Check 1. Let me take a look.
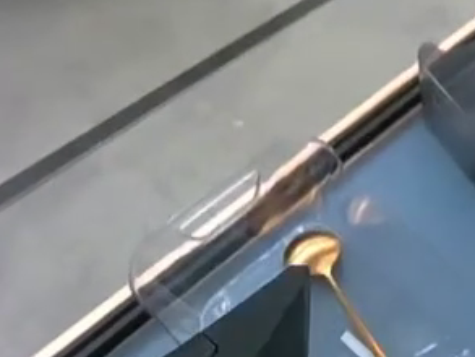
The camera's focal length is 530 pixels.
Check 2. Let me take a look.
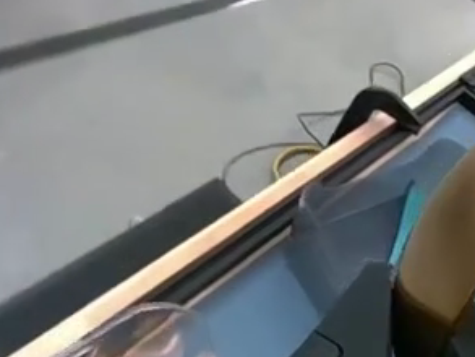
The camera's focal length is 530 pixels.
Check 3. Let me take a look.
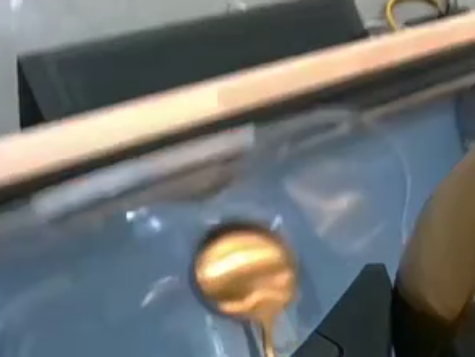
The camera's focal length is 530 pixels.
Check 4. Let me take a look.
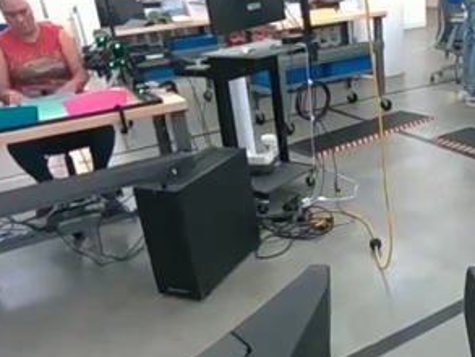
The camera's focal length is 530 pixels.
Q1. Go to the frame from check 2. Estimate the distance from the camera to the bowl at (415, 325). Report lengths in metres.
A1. approximately 0.08 m

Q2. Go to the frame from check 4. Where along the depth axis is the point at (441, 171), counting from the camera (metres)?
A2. approximately 3.54 m

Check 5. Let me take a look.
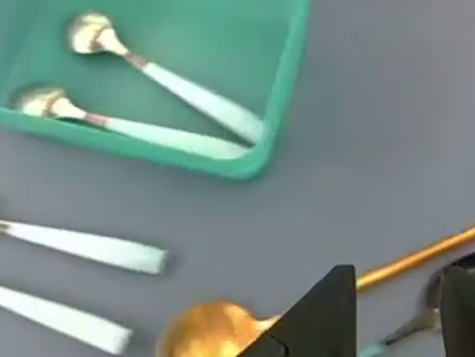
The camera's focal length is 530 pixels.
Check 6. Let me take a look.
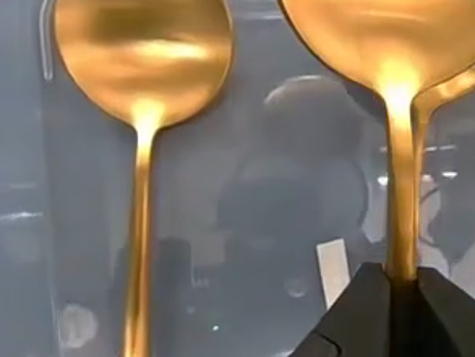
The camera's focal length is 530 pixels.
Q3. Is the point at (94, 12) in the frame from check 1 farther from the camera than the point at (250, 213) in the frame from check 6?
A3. yes

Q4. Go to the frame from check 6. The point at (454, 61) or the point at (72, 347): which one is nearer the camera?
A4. the point at (454, 61)

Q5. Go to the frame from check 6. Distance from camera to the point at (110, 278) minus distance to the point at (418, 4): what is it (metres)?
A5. approximately 0.08 m

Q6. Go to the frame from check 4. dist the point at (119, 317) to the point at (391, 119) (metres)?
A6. approximately 3.24 m

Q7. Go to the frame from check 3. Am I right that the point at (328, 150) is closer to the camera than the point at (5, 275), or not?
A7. no

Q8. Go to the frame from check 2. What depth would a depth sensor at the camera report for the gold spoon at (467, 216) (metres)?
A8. approximately 0.07 m

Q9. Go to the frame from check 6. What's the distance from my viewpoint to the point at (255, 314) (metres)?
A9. approximately 0.17 m

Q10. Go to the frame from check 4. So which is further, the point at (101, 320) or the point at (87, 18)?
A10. the point at (87, 18)

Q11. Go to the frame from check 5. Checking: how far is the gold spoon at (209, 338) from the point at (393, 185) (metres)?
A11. approximately 0.13 m

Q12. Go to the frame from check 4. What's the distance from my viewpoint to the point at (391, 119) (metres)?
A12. approximately 4.80 m

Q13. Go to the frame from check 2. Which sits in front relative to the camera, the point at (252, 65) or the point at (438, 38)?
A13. the point at (252, 65)

